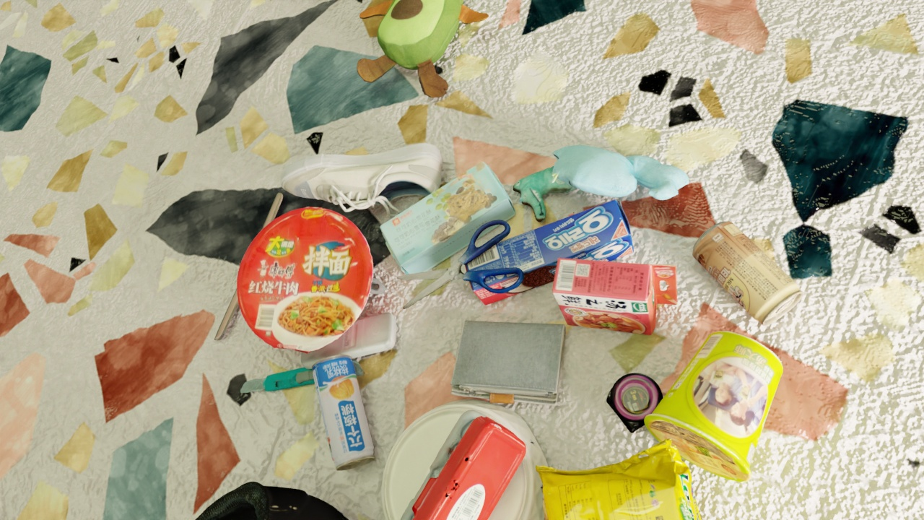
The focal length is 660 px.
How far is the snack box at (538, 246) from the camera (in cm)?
83.1
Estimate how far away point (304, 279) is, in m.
0.854
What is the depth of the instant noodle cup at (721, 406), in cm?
68.2
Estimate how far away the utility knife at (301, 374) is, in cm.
89.9
